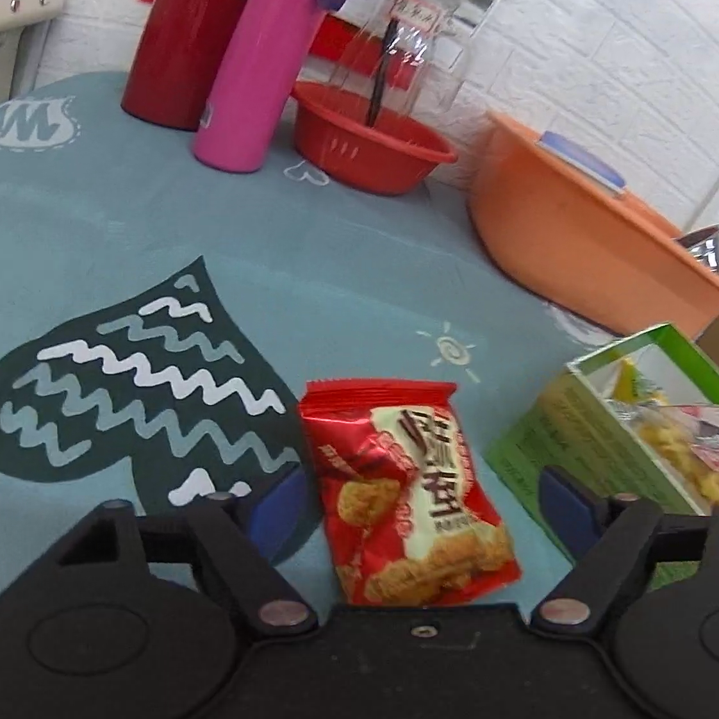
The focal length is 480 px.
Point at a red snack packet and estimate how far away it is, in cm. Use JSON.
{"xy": [407, 492], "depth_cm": 14.6}
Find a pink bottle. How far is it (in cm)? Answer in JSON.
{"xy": [266, 50], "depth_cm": 27.9}
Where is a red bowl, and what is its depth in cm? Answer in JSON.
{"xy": [371, 143], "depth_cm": 37.9}
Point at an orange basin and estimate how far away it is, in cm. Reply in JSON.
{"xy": [580, 242], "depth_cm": 38.2}
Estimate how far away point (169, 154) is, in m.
0.317
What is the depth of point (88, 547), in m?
0.071
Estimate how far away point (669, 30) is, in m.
0.452
